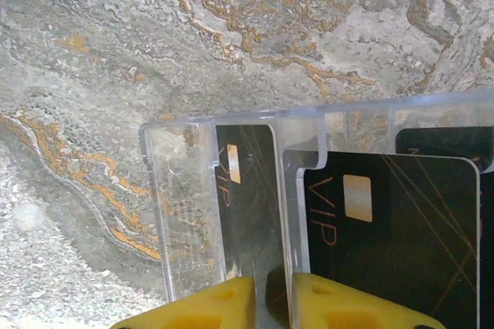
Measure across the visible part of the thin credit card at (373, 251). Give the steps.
Actual size: about 3.9 cm
Edge pixels: (308, 250), (476, 253)
Size in the image = sqrt((476 - 308)^2 + (253 - 250)^2) = 168 px
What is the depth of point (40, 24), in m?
0.132
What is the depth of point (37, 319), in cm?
14.8
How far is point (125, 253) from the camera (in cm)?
14.9
